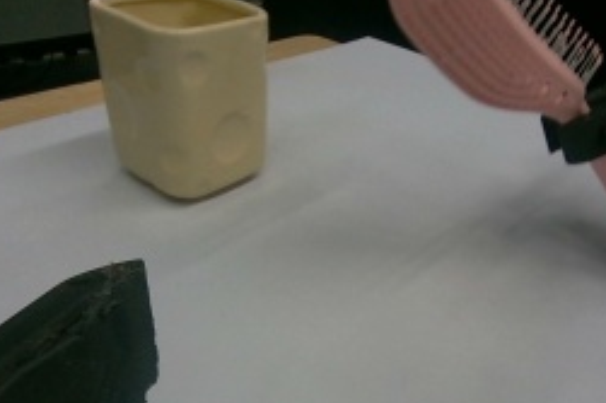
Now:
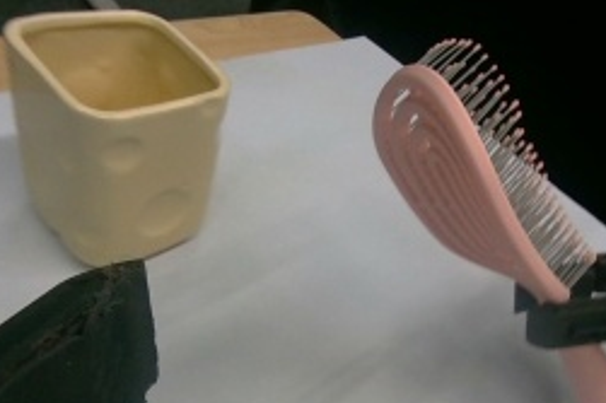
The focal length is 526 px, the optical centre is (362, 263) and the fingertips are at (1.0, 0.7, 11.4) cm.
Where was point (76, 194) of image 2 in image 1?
[159, 118]
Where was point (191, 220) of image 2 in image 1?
[255, 151]
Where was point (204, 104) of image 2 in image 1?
[250, 25]
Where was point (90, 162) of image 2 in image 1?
[167, 80]
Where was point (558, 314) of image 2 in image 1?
[585, 120]
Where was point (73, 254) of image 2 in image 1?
[161, 191]
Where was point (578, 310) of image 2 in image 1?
[603, 110]
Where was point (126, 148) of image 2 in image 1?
[195, 63]
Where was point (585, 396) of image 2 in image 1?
out of view
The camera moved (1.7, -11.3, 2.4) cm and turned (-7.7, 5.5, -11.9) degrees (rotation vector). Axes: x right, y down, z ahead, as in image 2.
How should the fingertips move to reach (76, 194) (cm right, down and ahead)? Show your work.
Match in image 1: (159, 118)
Lens distortion: small
Without the rotation = (159, 118) rotated by (7.7, -5.5, 11.9) degrees = (132, -18)
Shift in y = -18 - 194 = -212 px
Pixels from centre = -18 - 263 = -281 px
Depth = (focal length × move down - pixels from centre × move ahead) / shift = (526 × (-11.3) - (-281) × 2.4) / (-212) = (-5943.8 - (-674.4)) / (-212) = -5269.4 / (-212) = 24.9 cm
Right of the camera ≈ -13.7 cm
Down from the camera ≈ -3.3 cm
From the fingertips = (right, down, depth) - fingertips = (-13.7, -3.3, 24.9) - (1.0, 0.7, 11.4) = (-14.7, -4.0, 13.5) cm
Between the fingers? no
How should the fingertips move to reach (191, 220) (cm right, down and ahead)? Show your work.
Match in image 1: (255, 151)
Lens distortion: small
Without the rotation = (255, 151) rotated by (7.7, -5.5, 11.9) degrees = (231, 45)
Shift in y = 45 - 220 = -175 px
Pixels from centre = 45 - 263 = -218 px
Depth = (focal length × move down - pixels from centre × move ahead) / shift = (526 × (-11.3) - (-218) × 2.4) / (-175) = (-5943.8 - (-523.2)) / (-175) = -5420.6 / (-175) = 31.0 cm
Right of the camera = (x - centre x) × depth / focal length = (191 - 362) × 31.0 / 526 = -10.1 cm
Down from the camera = (y - centre y) × depth / focal length = (220 - 263) × 31.0 / 526 = -2.5 cm
From the fingertips = (right, down, depth) - fingertips = (-10.1, -2.5, 31.0) - (1.0, 0.7, 11.4) = (-11.1, -3.2, 19.6) cm
Between the fingers? no
